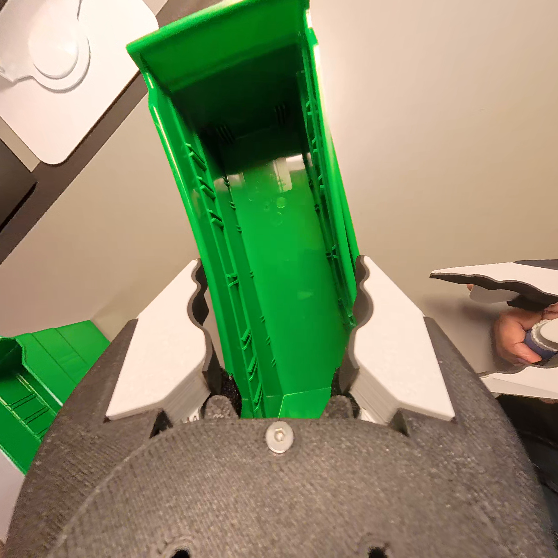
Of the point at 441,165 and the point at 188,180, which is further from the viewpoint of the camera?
the point at 441,165

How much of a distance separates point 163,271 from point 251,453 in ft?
1.015

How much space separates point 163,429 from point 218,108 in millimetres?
206

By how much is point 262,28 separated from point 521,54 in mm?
294

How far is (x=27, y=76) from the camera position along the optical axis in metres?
0.289

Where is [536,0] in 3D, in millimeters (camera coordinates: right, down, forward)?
(256, -278, 233)

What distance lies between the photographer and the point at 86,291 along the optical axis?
0.330 meters

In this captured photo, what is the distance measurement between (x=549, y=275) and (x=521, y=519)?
0.247 m

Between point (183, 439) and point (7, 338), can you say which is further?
point (7, 338)

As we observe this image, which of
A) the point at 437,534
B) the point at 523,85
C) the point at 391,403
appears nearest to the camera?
the point at 437,534

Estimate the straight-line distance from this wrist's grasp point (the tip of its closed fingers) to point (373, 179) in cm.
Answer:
19.1

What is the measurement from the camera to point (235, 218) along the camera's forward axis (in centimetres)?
21.5

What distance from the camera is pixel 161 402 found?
0.199 feet

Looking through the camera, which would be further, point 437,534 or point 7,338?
point 7,338

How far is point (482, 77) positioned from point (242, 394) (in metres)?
0.385

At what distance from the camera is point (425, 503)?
0.041 m

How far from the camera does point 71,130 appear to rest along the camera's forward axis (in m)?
0.297

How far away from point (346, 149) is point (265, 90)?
132 millimetres

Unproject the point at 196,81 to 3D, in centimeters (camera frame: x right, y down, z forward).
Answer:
(-5.4, -12.9, 15.3)

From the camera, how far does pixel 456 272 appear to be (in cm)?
22.0

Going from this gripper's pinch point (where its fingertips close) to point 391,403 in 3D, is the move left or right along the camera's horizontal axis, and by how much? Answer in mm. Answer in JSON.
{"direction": "right", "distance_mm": 29}

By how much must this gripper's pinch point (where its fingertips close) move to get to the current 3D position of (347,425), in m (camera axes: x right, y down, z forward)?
(0.015, 0.049, -0.100)

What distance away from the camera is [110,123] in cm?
29.4

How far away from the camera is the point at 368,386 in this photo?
6.6 centimetres

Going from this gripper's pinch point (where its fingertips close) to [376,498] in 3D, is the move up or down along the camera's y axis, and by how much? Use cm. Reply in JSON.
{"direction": "down", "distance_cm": 5.5}

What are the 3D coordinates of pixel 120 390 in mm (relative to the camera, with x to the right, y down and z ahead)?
(-43, 30, 63)

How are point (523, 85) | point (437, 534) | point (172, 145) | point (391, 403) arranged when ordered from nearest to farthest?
point (437, 534)
point (391, 403)
point (172, 145)
point (523, 85)
